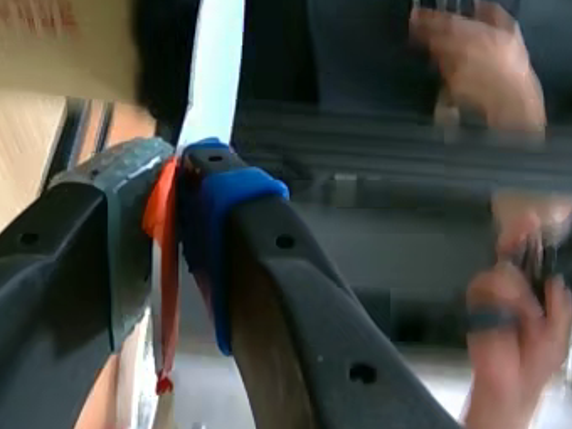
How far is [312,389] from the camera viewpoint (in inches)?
2.50

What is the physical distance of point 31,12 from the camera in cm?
12.6

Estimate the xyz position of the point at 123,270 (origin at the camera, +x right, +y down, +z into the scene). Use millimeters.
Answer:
(-26, 9, 107)

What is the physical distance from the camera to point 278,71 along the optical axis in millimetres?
879

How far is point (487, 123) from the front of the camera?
80.1 cm

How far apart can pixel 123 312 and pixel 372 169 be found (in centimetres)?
71.1

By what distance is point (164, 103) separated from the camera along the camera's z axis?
0.451ft

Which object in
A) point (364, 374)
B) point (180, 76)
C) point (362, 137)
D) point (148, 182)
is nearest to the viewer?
point (364, 374)

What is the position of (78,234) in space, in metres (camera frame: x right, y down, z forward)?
(-0.028, 0.003, 0.088)

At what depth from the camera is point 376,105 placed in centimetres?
87.3

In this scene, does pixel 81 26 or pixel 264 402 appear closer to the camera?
pixel 264 402

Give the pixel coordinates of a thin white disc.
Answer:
[217, 27]

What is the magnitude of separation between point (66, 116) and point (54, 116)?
21 millimetres

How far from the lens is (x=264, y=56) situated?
879 mm

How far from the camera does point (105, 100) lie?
0.476 feet

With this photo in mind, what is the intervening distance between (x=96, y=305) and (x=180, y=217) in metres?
0.024

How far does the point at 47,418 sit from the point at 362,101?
0.816m

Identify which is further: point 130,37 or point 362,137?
point 362,137
